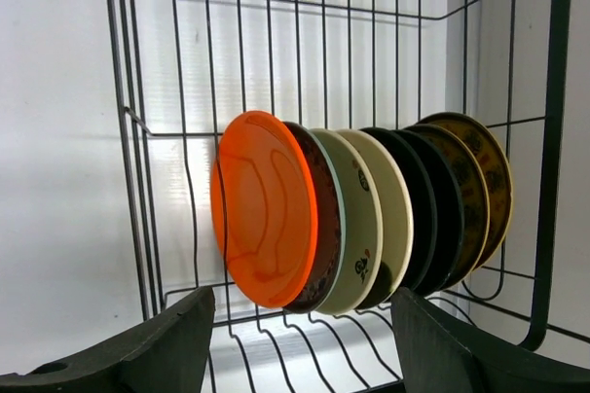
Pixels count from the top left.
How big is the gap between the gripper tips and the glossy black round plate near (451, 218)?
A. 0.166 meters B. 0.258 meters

A

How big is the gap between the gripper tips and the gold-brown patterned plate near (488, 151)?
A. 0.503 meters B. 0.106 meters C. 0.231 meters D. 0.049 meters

C

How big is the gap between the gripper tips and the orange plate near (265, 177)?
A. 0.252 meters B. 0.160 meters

B

